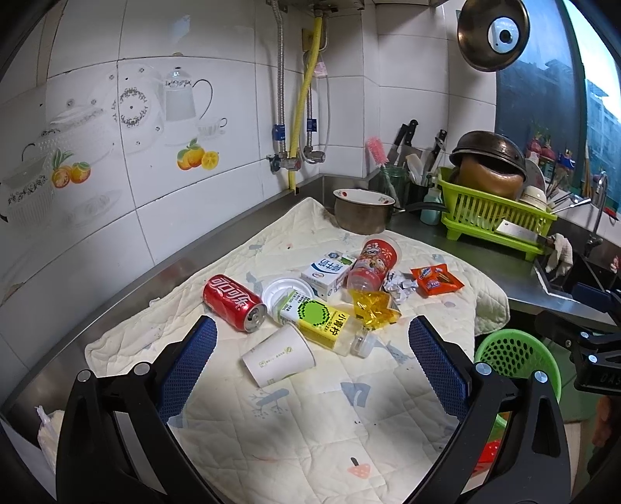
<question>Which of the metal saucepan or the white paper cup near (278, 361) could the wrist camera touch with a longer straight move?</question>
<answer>The metal saucepan</answer>
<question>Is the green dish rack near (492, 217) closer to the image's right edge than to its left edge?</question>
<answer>Yes</answer>
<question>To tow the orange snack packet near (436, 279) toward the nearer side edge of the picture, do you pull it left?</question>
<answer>No</answer>
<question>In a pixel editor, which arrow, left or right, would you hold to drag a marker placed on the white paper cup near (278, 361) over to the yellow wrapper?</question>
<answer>Right</answer>
